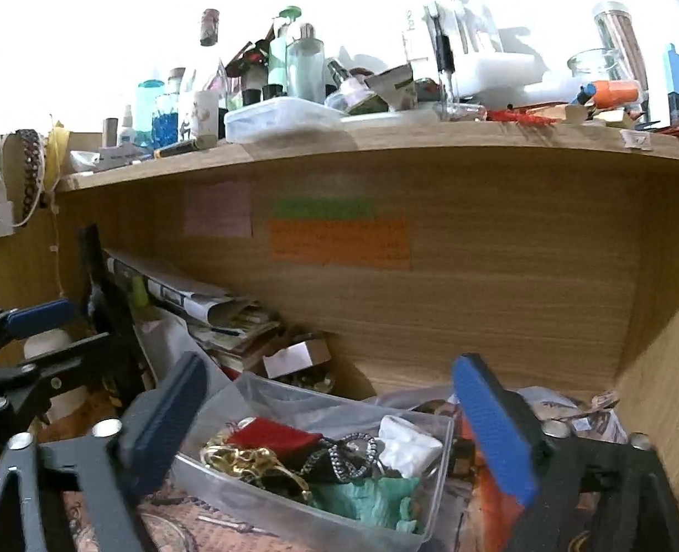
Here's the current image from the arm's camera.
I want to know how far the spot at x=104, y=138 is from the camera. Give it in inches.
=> about 13.2 in
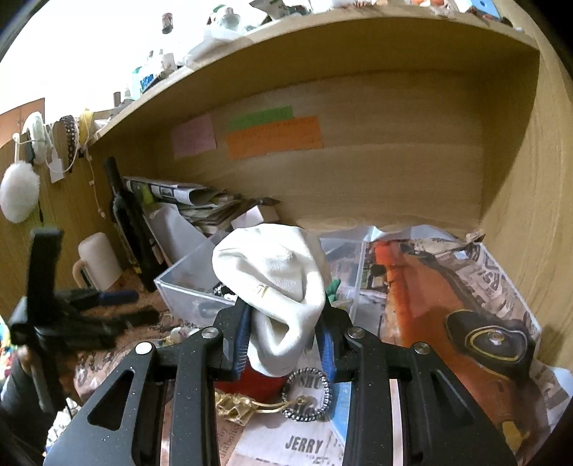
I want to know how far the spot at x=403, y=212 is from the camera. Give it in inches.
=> about 14.5 in
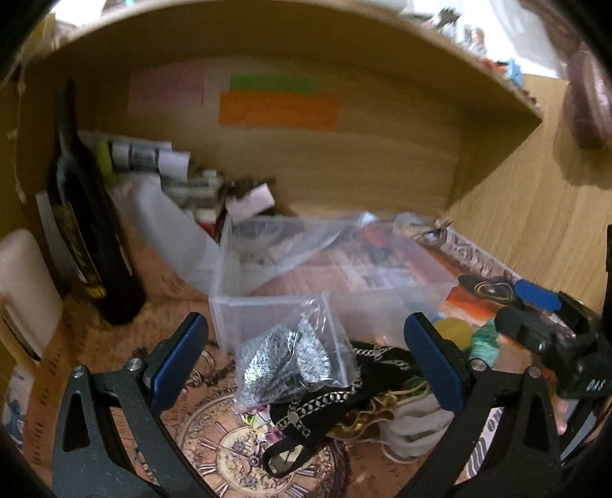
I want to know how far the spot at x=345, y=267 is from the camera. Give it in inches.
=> about 14.3 in
